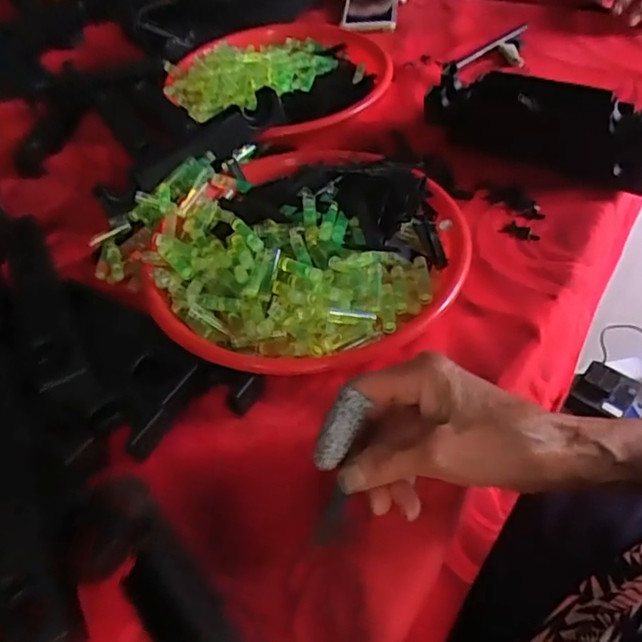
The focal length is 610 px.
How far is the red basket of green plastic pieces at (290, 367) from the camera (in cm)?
47.8
